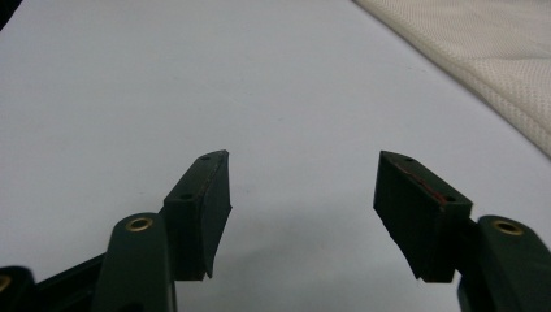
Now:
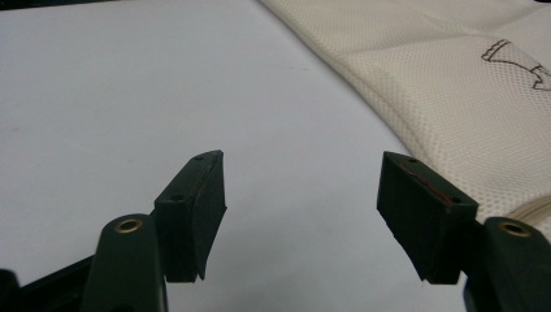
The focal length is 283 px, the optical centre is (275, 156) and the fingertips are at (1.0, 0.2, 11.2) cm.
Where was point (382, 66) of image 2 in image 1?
[514, 73]
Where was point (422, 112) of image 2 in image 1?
out of view
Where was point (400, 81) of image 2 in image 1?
[537, 87]
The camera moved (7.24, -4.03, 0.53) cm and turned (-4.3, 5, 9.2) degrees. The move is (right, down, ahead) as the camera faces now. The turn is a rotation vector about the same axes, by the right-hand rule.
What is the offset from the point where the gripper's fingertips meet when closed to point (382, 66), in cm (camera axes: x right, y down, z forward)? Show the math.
Same point in image 1: (514, 73)
Lens distortion: small
Corrected for the turn = (514, 73) rotated by (4.3, -5, -9.2) degrees = (464, 21)
Disparity in x = 464 - 382 = 82 px
Pixels from centre = 464 - 275 = 189 px
Depth = (focal length × move right - pixels from centre × move ahead) / disparity = (283 × 7.24 - 189 × 0.53) / 82 = (2048.92 - 100.17) / 82 = 1948.75 / 82 = 23.8 cm
Right of the camera = (x - centre x) × depth / focal length = (382 - 275) × 23.8 / 283 = 9.0 cm
Down from the camera = (y - centre y) × depth / focal length = (66 - 156) × 23.8 / 283 = -7.6 cm
Offset = (right, down, depth) - fingertips = (9.0, -7.6, 23.8) - (1.0, 0.2, 11.2) = (8.0, -7.8, 12.6) cm
If I closed now, would that point be between the fingertips? no
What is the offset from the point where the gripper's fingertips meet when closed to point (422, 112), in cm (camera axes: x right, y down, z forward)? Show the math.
Same point in image 1: out of view, so can't triangulate
Depth by eye ≈ 22.3 cm
Right of the camera = (x - centre x) × depth / focal length = (422 - 275) × 22.3 / 283 = 11.6 cm
Down from the camera = (y - centre y) × depth / focal length = (112 - 156) × 22.3 / 283 = -3.5 cm
Offset = (right, down, depth) - fingertips = (11.6, -3.5, 22.3) - (1.0, 0.2, 11.2) = (10.6, -3.7, 11.1) cm
If I closed now, would that point be between the fingertips? no
